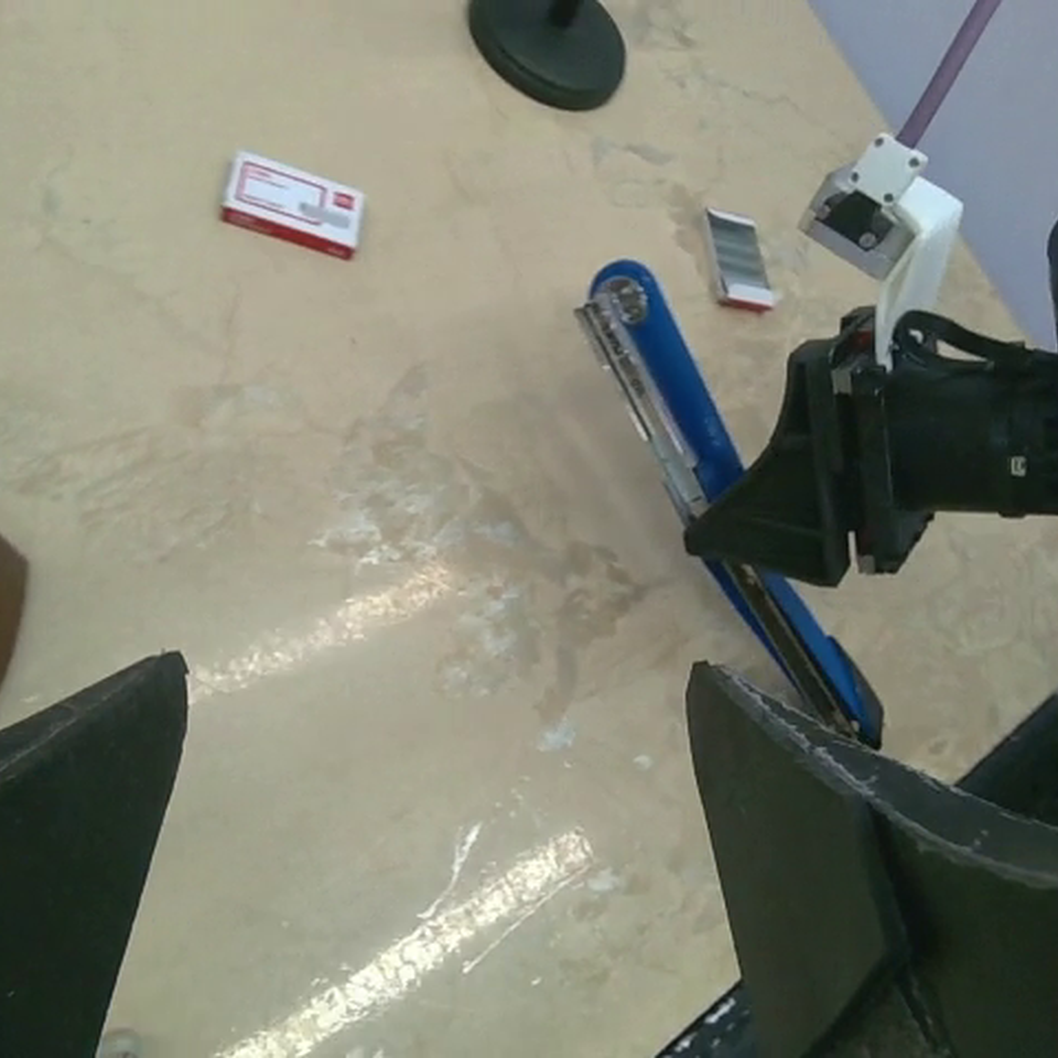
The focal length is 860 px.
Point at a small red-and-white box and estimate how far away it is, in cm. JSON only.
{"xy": [276, 199], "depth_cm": 43.5}
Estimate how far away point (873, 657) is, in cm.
50.4
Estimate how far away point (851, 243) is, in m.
0.314
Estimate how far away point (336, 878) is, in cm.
34.5
